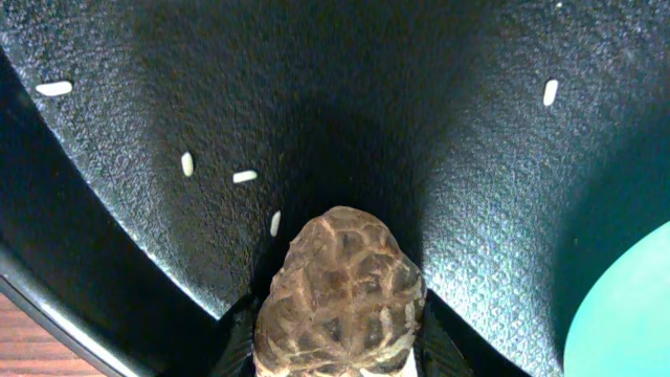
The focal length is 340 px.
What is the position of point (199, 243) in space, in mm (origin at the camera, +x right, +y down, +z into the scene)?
(-36, 14, 88)

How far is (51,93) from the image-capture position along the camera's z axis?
72 mm

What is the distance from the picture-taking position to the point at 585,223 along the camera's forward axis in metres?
0.09

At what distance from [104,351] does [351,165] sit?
7.3cm

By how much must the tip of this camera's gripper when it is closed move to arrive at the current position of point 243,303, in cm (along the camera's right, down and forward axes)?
(-2.3, -0.5, -1.1)

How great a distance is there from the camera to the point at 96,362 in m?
0.08

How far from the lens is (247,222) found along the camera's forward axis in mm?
87

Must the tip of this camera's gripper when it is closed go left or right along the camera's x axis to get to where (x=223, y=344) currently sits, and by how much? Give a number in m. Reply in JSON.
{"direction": "left", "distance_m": 0.021}

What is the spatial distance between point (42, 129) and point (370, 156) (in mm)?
73

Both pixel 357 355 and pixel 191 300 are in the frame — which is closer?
pixel 357 355

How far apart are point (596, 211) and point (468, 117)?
0.150ft

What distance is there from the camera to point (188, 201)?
0.08 m

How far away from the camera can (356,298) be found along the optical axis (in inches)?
3.00

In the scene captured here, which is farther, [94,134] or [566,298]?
[566,298]

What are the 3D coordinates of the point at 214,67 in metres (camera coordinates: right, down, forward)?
(-0.026, -0.026, 0.071)

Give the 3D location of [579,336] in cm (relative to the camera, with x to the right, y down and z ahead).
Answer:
(7.6, 4.6, 10.6)

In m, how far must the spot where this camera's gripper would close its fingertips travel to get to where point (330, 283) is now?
0.02

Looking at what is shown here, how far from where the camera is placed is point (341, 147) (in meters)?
0.08

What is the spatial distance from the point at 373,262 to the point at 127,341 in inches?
2.52

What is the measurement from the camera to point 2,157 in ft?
0.23

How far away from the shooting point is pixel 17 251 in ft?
0.23

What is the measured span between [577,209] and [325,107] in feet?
0.23

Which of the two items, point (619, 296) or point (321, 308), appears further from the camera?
point (619, 296)

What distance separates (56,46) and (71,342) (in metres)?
0.06
